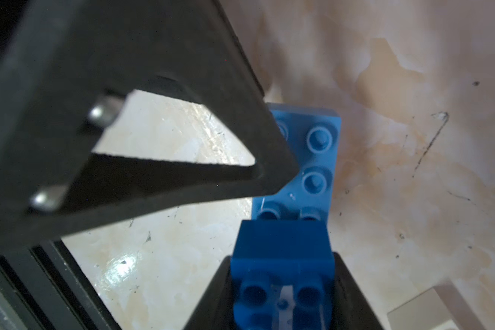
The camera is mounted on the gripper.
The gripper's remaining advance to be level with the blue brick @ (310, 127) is 0.022 meters.
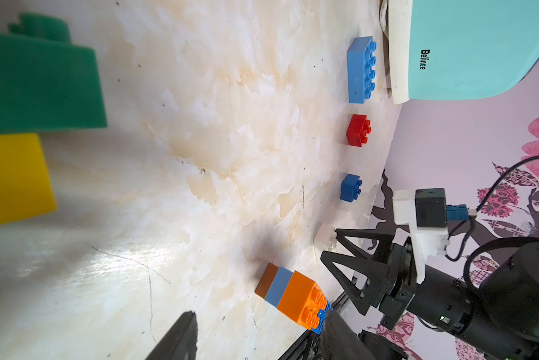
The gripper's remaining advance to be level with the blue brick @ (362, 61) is 0.232 meters.
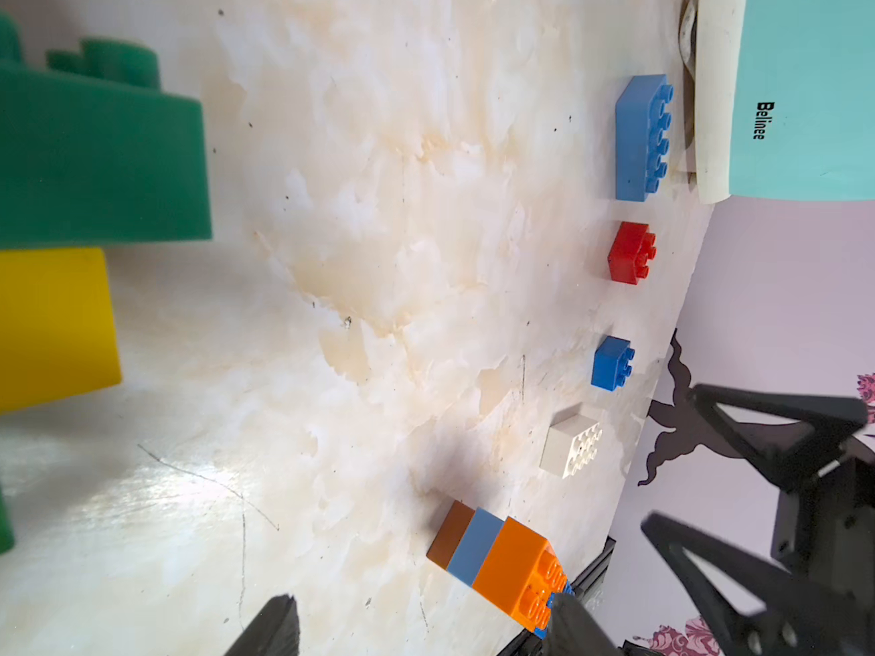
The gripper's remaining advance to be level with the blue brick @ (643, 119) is 0.235 meters.
